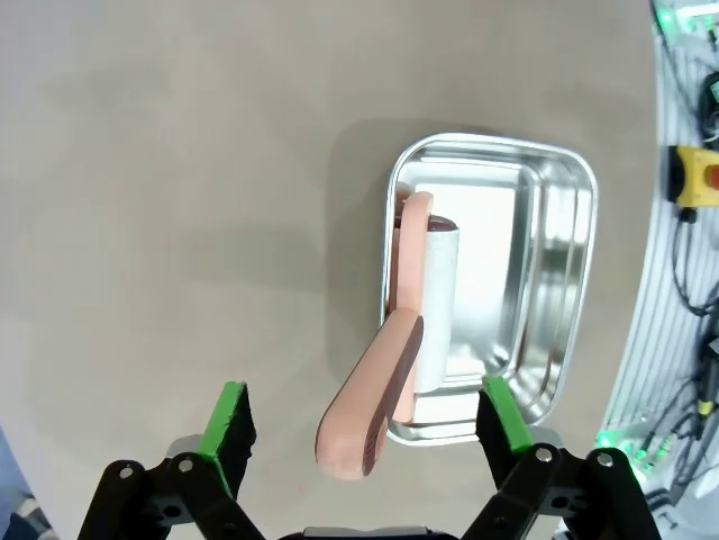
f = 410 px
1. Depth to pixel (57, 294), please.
around 9.4 in
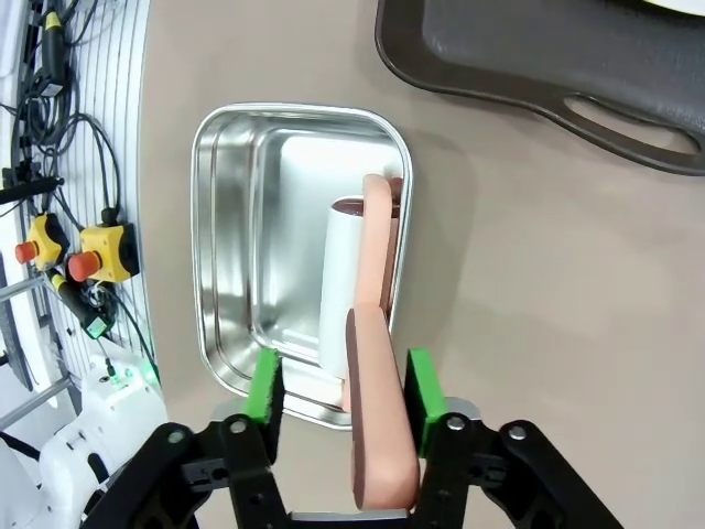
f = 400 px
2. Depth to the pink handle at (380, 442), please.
around 4.2 in
